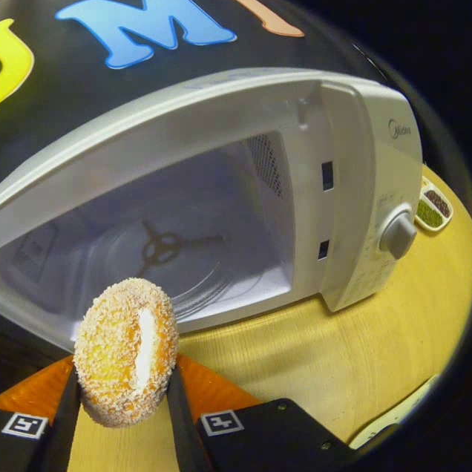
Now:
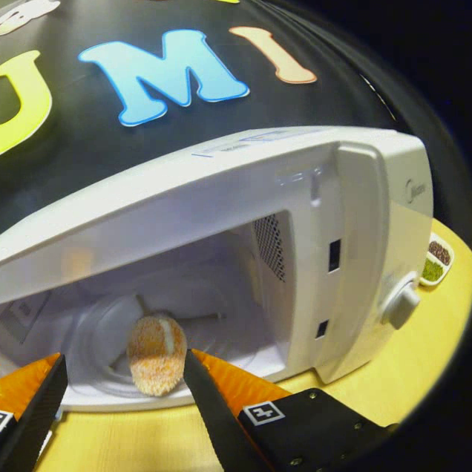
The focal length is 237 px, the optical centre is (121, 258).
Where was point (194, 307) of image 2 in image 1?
[199, 229]
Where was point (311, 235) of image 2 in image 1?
[303, 156]
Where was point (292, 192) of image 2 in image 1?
[280, 116]
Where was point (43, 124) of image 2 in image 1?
[28, 76]
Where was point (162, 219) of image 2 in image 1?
[163, 138]
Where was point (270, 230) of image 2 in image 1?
[264, 150]
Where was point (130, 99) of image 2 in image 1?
[114, 45]
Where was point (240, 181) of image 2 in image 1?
[230, 105]
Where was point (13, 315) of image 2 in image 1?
[26, 256]
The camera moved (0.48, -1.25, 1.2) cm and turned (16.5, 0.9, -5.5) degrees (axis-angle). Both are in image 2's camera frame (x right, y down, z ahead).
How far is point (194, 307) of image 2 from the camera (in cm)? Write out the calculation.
Same point in image 1: (199, 229)
Lens distortion: too large to triangulate
Depth by eye ≈ 30.9 cm
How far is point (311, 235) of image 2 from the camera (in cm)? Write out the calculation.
Same point in image 1: (303, 156)
Lens distortion: too large to triangulate
Depth by eye ≈ 9.3 cm
